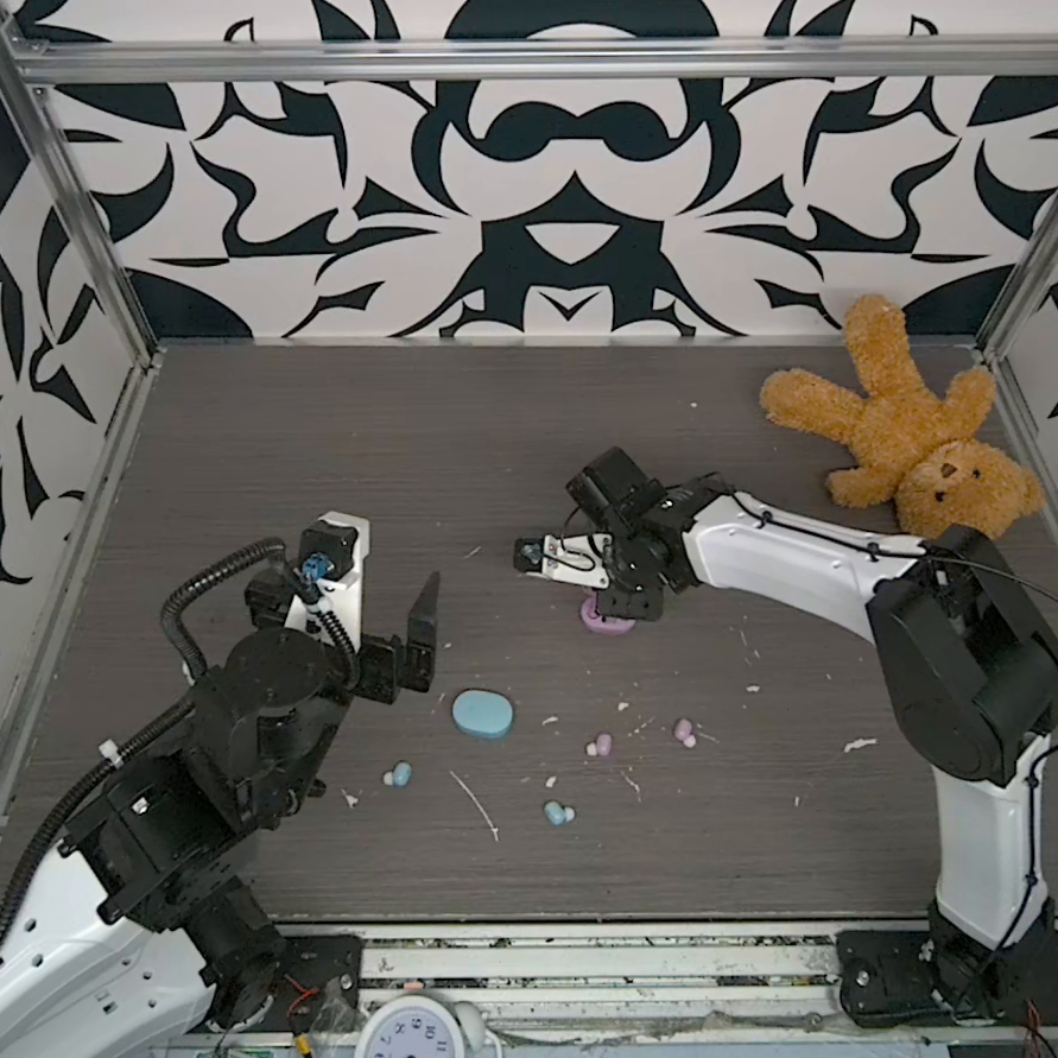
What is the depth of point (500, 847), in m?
0.834
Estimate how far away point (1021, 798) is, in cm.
57.0
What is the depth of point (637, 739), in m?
0.895
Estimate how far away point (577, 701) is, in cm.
91.9
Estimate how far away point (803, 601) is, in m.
0.619
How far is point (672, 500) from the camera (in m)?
0.729
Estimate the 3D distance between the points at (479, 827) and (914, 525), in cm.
57.9
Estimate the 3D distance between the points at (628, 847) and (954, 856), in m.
0.302
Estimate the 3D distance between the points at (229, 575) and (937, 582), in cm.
42.7
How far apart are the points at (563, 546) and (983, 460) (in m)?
0.493
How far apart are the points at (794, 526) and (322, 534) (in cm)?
32.4
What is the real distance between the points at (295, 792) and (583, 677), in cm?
43.5
